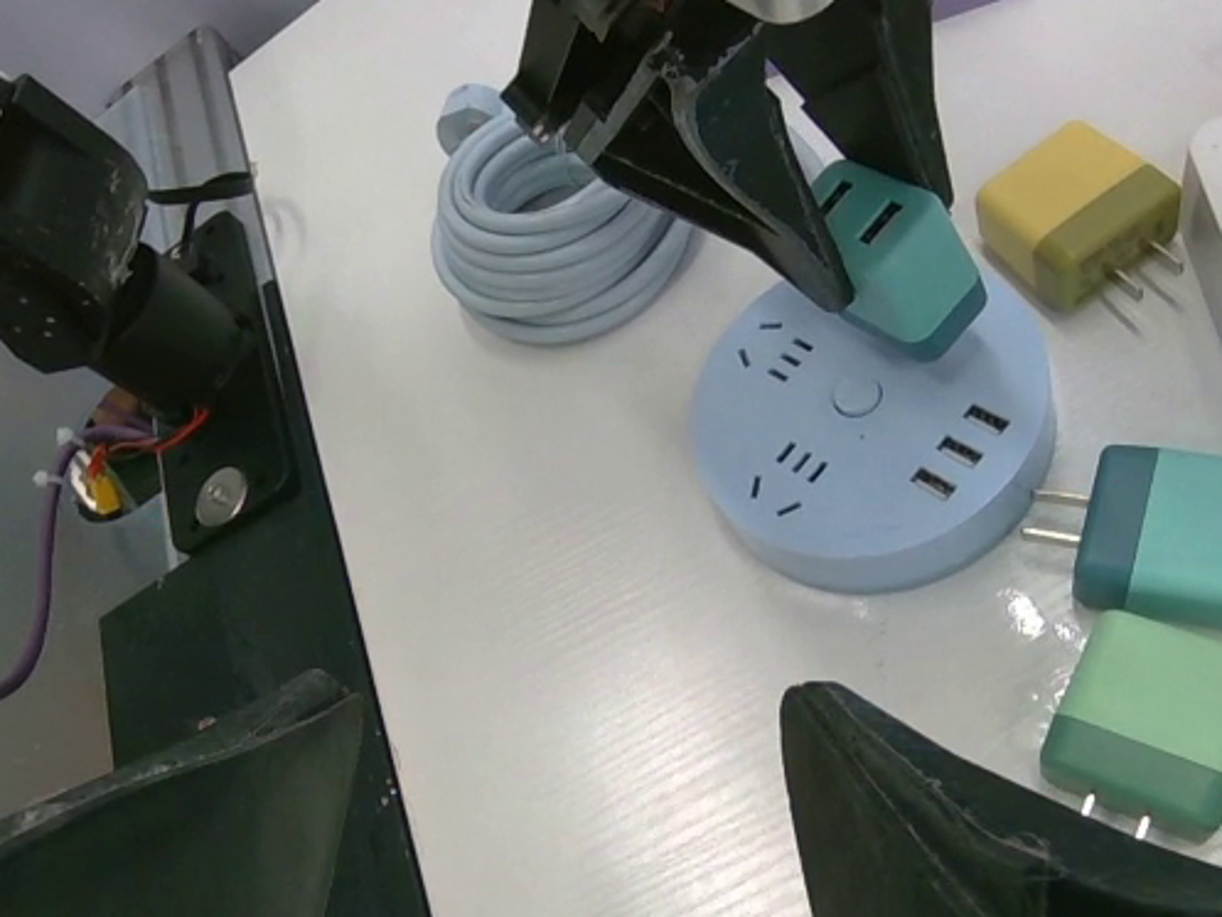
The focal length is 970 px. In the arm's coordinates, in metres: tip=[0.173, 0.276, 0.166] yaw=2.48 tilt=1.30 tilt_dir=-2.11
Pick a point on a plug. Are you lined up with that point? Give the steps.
Plug: pixel (896, 259)
Spot straight below the gripper: (809, 835)
Gap right in the image ≈ 0.054 m
Gap up in the image ≈ 0.123 m
Image right, in the arm's axes = (cos(yaw), sin(yaw)) = (cos(2.48), sin(2.48)) = (-0.789, 0.614)
Image up, in the arm's axes = (-sin(yaw), cos(yaw)) = (-0.614, -0.789)
Move = gap right × image right + gap up × image up = 0.054 × (-0.789, 0.614) + 0.123 × (-0.614, -0.789) = (-0.118, -0.064) m
Target = tip + move = (0.173, 0.276) + (-0.118, -0.064) = (0.055, 0.212) m
Distance to move = √((-0.118)² + (-0.064)²) = 0.134 m
Lined up (within 0.02 m)? 0.134 ≥ 0.02, so no
